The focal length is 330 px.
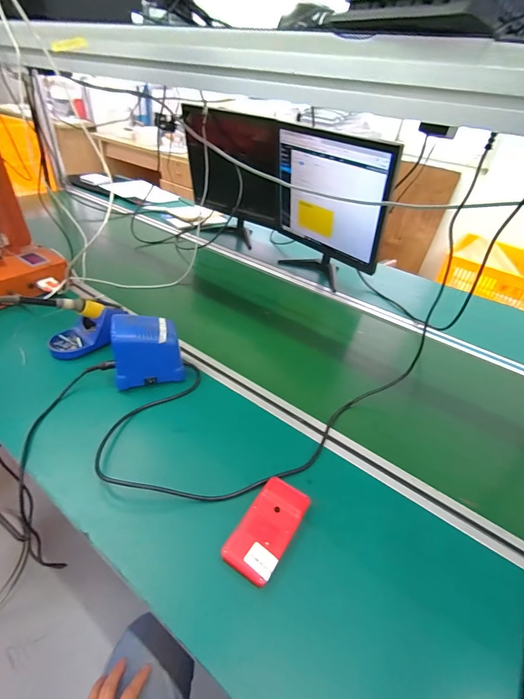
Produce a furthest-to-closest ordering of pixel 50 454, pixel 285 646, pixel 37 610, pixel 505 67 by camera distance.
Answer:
pixel 37 610 > pixel 50 454 > pixel 285 646 > pixel 505 67

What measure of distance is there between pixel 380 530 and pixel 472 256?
1.989 metres

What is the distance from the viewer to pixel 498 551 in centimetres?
42.7

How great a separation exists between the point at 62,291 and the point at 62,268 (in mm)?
86

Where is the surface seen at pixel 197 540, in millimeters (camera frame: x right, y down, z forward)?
(-81, 238, 414)

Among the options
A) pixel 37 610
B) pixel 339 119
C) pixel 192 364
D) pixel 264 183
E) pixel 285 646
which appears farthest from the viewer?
pixel 339 119

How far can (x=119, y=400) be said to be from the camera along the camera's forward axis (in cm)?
57.6

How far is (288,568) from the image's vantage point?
15.49 inches

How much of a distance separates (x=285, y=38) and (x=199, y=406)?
19.71 inches

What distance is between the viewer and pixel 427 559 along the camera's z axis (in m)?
0.418

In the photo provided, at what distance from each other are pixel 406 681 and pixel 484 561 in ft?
0.550

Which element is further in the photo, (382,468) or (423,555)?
(382,468)

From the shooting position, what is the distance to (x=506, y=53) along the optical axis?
0.252 metres

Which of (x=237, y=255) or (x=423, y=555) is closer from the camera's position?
(x=423, y=555)

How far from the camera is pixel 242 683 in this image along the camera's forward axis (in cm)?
32.0

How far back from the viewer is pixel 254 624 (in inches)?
13.90

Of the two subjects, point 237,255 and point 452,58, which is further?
point 237,255

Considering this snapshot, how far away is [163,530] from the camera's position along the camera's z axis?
0.418 metres

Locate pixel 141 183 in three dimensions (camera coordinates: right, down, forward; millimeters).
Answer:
(-557, -765, 1546)

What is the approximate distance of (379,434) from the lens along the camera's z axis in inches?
34.56

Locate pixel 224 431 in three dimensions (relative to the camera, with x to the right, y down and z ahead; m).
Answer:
(-0.063, 0.136, 0.553)

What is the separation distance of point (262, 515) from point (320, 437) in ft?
0.541

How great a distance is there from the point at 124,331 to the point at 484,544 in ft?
1.967
